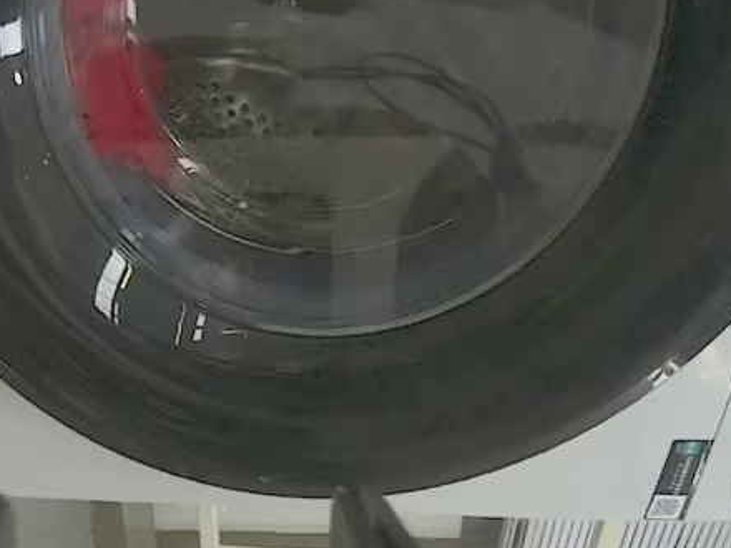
Using depth, how far is pixel (454, 223) from pixel (677, 110)?
A. 119mm
B. 59mm
C. 42mm
D. 84mm
Answer:
A
Checking: how far is pixel (716, 40) from pixel (122, 314)?
A. 201mm
B. 319mm
Answer:
B
distance from camera to pixel (675, 9)?
A. 427mm
B. 671mm
Answer:
A
